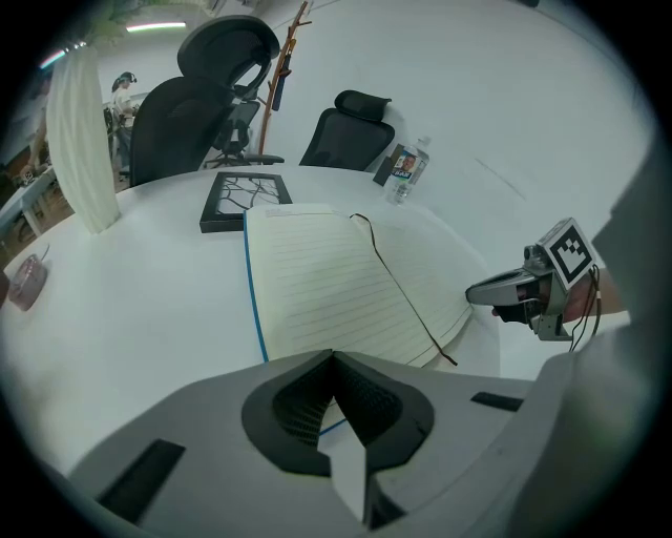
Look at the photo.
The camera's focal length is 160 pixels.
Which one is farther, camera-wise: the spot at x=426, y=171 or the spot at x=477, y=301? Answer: spot at x=426, y=171
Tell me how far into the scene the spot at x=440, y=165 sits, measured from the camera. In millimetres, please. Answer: 590
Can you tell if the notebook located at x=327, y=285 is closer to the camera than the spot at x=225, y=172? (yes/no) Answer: yes
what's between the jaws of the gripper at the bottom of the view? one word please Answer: nothing
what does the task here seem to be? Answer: handling or closing an open notebook
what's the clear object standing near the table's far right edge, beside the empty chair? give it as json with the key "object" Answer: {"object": "plastic bottle"}
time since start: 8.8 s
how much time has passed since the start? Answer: 8.8 seconds have passed since the start.
